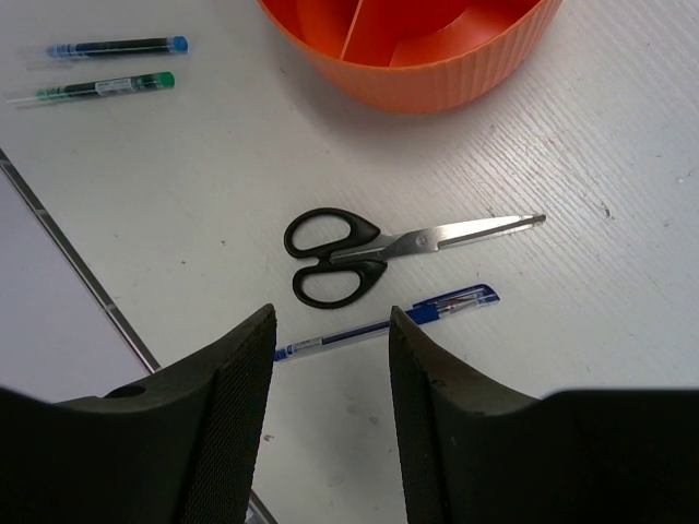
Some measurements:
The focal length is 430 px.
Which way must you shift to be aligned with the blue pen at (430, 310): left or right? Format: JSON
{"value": "right"}
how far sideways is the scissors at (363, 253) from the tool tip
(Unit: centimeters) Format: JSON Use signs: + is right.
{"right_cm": 1.4}
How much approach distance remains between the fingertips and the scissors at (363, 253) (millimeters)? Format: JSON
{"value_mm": 95}
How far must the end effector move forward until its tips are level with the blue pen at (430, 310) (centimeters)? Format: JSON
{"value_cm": 6.3}
